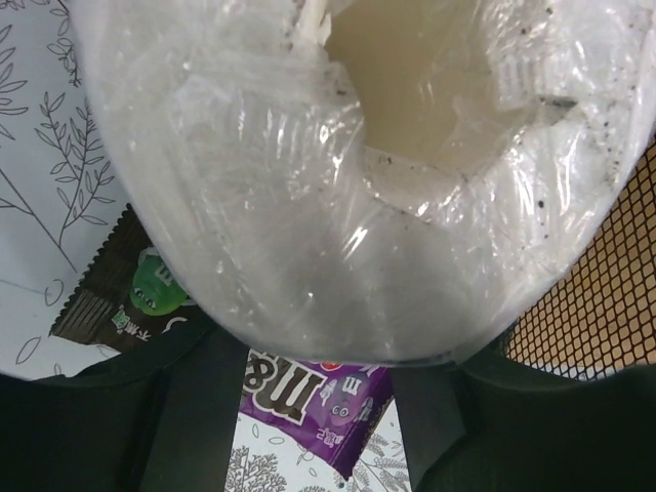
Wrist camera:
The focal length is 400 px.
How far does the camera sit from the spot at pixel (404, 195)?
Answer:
Roughly 6.0 centimeters.
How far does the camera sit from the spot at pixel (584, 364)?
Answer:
Roughly 21.7 centimeters.
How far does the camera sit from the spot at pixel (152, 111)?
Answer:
Roughly 5.4 centimeters.
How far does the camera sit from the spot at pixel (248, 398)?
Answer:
Roughly 16.3 centimeters.
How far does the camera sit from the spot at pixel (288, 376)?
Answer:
Roughly 16.6 centimeters.
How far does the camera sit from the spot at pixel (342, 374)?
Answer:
Roughly 17.7 centimeters.
